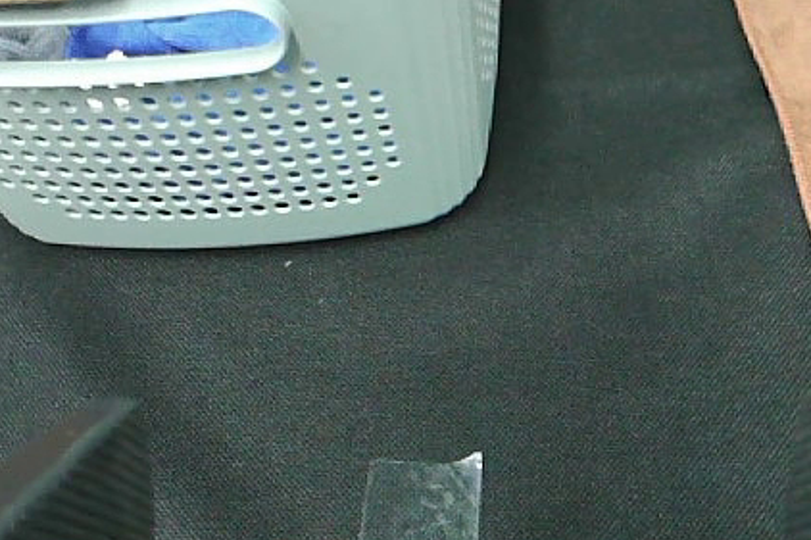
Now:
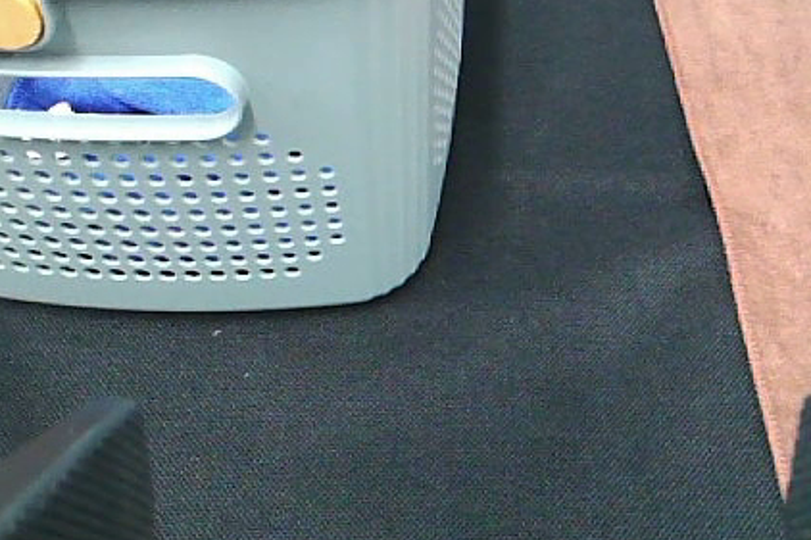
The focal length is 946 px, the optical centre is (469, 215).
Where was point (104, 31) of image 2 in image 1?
out of view
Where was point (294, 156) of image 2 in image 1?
[343, 82]
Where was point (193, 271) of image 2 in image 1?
[258, 206]
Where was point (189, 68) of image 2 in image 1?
[231, 1]
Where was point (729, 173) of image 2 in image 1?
[785, 62]
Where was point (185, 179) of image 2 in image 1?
[240, 114]
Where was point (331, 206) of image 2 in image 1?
[384, 129]
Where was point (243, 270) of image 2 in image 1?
[305, 200]
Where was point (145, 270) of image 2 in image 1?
[213, 207]
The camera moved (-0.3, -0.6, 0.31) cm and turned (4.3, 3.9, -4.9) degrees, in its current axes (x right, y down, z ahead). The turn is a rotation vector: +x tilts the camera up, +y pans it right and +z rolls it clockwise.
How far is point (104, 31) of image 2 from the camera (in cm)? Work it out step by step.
Match in image 1: out of view, so can't triangulate
Depth by eye ≈ 28.7 cm
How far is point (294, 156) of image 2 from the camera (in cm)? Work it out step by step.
Match in image 1: (343, 82)
Lens distortion: small
Without the rotation = (343, 82) rotated by (-4.3, -3.9, 4.9) degrees = (287, 140)
Shift in y = 140 − 156 = -16 px
Pixels from centre = 140 − 215 = -75 px
Depth = (focal length × move down − pixels from centre × move ahead) ÷ shift = (946 × (-0.6) − (-75) × 0.31) ÷ (-16) = (-567.6 − (-23.25)) ÷ (-16) = -544.35 ÷ (-16) = 34.0 cm
